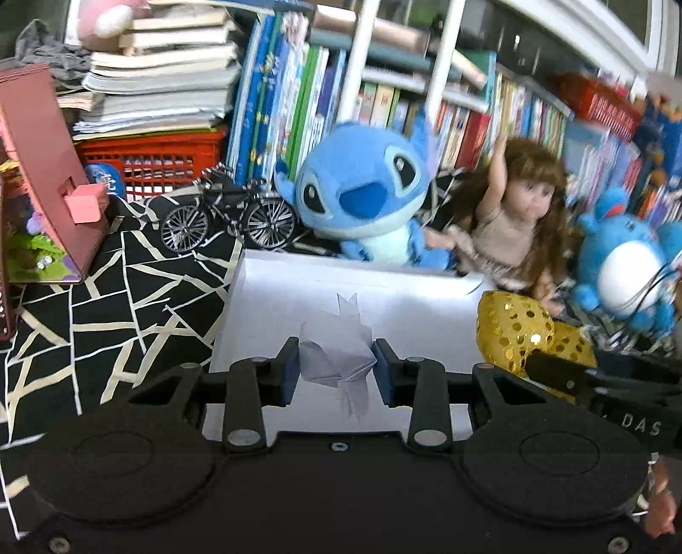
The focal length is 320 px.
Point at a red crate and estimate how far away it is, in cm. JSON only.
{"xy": [152, 164], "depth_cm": 34.4}
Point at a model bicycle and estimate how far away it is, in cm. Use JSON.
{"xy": [264, 220], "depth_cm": 39.5}
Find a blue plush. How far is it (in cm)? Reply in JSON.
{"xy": [361, 187], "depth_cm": 30.0}
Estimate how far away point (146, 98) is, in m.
0.287
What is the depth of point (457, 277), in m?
0.385
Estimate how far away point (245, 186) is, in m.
0.374
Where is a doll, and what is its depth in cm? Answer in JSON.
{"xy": [507, 212], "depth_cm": 39.6}
